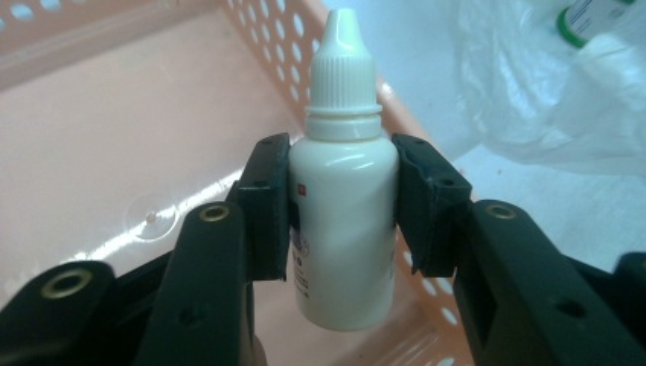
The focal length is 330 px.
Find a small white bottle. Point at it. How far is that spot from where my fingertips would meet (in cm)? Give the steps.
Where the fingertips would meet: at (337, 168), depth: about 10.8 cm
Small white bottle: at (343, 163), depth: about 7.5 cm
Forward = object depth - fingertip depth = 7.5 - 10.8 = -3.3 cm
Right of the fingertips: about 0.0 cm
Down from the fingertips: about 0.0 cm
Total distance = sqrt(forward^2 + right^2 + down^2) = sqrt((-3.3)^2 + 0.0^2 + 0.0^2) = 3.3 cm
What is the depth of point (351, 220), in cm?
8.0
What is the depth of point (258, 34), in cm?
18.4
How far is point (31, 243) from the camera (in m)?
0.164
